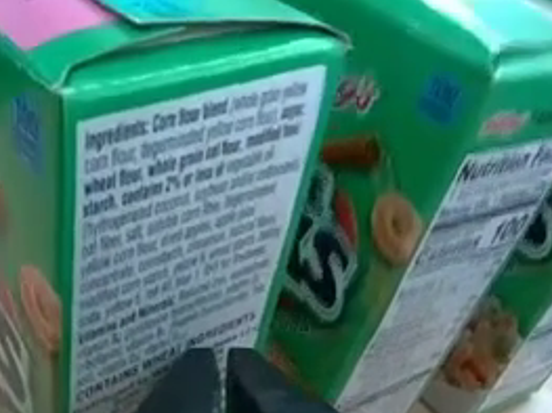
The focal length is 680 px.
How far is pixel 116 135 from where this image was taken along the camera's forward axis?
0.073 m

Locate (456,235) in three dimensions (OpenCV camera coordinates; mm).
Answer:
(32, 6, 131)

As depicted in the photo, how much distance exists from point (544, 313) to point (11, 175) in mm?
149

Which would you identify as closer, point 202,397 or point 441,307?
point 202,397

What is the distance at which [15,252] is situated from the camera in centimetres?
8.7

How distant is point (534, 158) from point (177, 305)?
2.87 inches

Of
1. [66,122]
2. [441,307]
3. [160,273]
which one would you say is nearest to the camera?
[66,122]

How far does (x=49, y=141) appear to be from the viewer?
0.233 feet

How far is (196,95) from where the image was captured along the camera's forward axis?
7.8cm

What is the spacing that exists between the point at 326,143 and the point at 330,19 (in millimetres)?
22

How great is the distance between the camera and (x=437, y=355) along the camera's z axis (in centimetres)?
16.7

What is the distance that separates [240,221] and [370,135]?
0.040 m

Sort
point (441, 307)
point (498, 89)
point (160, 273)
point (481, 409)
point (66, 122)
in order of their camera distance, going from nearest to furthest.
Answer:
point (66, 122) < point (160, 273) < point (498, 89) < point (441, 307) < point (481, 409)

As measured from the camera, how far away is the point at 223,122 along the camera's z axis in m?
0.083

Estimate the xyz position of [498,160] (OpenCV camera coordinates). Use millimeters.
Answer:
(37, -7, 124)

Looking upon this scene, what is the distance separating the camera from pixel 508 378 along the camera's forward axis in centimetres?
20.6

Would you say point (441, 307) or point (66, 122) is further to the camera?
point (441, 307)

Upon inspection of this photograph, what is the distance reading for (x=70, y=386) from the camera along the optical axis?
0.091 m

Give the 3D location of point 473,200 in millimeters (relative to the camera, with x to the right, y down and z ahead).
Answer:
(34, -1, 127)

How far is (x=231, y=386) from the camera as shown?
95 mm

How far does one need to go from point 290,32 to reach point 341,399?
0.087 m

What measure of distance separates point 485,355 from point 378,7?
114 mm

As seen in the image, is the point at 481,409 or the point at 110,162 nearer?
the point at 110,162
